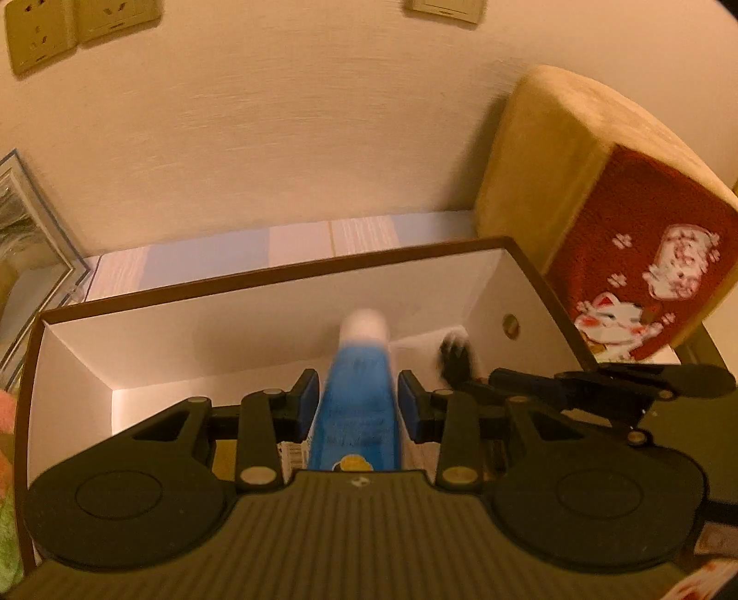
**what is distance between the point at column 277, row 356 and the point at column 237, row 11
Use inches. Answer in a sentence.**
The Euclidean distance from the point at column 277, row 356 to the point at column 237, row 11 measures 11.5 inches.

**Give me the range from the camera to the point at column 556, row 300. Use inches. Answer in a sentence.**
In camera coordinates, the point at column 556, row 300 has a depth of 7.8 inches.

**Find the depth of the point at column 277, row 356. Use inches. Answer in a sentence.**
Measured from the camera, the point at column 277, row 356 is 10.3 inches away.

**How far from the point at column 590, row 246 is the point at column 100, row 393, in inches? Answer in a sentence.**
The estimated distance from the point at column 590, row 246 to the point at column 100, row 393 is 15.3 inches.

